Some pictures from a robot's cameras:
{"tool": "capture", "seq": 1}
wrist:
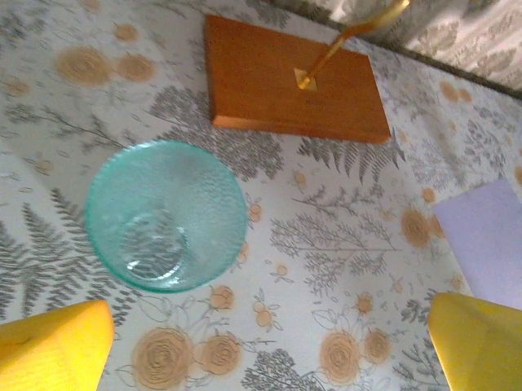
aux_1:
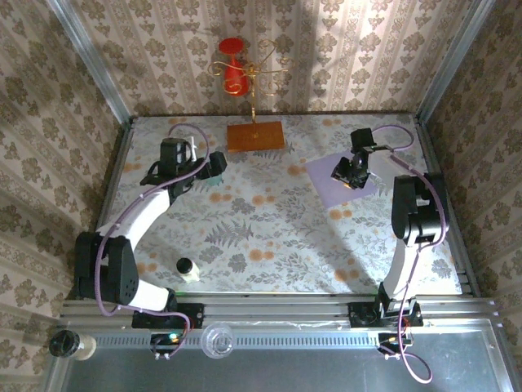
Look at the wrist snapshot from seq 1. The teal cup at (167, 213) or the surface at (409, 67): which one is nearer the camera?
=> the teal cup at (167, 213)
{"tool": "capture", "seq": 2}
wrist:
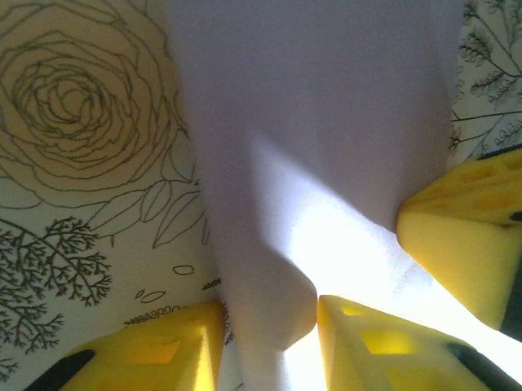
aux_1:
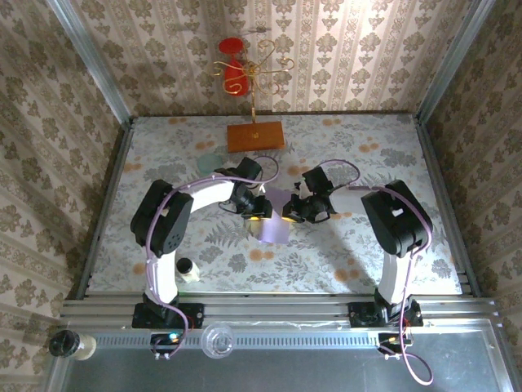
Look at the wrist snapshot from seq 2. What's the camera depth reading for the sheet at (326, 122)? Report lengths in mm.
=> 87 mm
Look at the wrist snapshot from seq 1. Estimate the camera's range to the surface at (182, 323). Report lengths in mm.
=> 229 mm
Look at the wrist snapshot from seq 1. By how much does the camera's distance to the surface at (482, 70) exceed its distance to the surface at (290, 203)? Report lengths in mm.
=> 241 mm
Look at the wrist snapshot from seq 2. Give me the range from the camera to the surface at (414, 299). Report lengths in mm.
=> 130 mm
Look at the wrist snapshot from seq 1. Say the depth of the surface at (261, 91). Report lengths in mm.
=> 311 mm
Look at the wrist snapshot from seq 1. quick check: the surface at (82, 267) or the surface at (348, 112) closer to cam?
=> the surface at (82, 267)
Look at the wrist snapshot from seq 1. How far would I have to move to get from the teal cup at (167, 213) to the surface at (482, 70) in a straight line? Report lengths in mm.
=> 589 mm
